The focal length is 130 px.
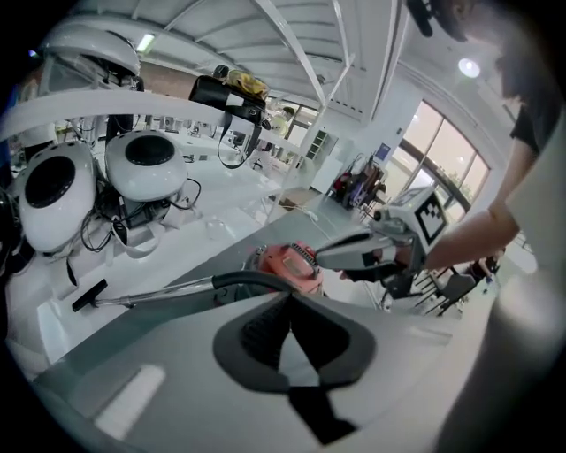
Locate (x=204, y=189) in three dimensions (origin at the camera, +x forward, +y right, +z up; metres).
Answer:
(0.625, -0.428, 0.188)

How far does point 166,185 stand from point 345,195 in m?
3.666

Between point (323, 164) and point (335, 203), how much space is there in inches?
44.71

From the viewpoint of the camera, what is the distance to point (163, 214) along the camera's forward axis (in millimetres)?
358

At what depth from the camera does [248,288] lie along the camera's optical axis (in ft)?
1.251

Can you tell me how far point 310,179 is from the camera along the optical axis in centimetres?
366.7

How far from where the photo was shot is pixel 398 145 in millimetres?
2674

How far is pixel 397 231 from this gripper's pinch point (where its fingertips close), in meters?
0.148

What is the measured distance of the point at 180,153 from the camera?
41.1 centimetres

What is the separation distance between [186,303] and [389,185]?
469.4cm

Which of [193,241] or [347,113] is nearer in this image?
[193,241]

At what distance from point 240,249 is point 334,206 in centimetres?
262.5

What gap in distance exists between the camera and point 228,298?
524mm

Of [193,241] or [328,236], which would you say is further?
[328,236]

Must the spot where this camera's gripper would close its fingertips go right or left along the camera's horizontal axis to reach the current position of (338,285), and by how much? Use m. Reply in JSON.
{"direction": "right", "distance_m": 0.429}

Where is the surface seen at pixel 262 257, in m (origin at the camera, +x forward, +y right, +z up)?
(0.398, -0.073, -0.100)

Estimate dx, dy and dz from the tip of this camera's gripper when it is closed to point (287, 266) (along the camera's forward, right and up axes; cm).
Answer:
(26.7, -0.3, -6.7)

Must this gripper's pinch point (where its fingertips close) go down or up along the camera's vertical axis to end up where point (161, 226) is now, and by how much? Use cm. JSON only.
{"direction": "up", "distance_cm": 5.1}

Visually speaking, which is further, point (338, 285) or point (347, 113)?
point (347, 113)

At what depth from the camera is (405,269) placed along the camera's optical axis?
138 millimetres

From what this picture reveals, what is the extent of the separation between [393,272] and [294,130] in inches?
197.62

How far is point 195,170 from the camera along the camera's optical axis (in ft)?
2.433

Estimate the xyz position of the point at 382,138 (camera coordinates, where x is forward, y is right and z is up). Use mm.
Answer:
(2779, 2633, 2381)

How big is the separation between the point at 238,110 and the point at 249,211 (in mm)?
1216

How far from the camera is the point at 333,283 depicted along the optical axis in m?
1.012

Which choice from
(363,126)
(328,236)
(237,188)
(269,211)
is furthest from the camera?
(363,126)

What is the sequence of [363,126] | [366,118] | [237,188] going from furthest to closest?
[363,126]
[366,118]
[237,188]
